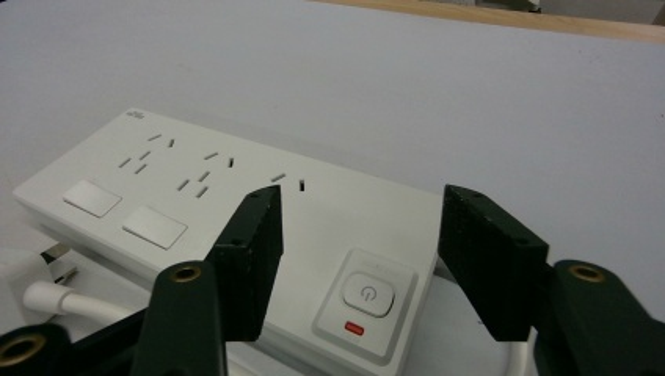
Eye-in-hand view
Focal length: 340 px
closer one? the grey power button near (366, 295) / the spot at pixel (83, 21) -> The grey power button near (366, 295) is the nearer one.
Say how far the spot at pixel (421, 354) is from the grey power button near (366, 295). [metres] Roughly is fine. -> Looks like 0.04 m.
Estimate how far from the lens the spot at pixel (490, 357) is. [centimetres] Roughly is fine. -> Approximately 13 cm.
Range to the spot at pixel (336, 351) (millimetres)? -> Roughly 116 mm.
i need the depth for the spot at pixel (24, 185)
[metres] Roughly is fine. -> Roughly 0.18 m from the viewpoint.
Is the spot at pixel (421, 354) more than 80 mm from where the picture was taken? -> yes
